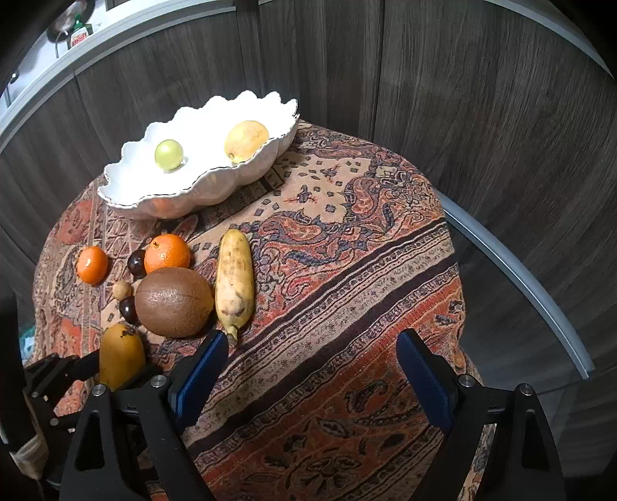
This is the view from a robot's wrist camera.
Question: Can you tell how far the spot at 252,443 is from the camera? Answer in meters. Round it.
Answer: about 0.12 meters

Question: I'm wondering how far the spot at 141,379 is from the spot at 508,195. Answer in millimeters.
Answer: about 424 millimeters

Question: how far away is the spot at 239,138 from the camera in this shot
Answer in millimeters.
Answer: about 242 millimeters

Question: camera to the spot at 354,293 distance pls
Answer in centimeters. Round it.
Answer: about 19 centimeters

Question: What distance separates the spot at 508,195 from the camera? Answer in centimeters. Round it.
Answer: about 22 centimeters

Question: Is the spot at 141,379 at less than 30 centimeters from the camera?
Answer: yes

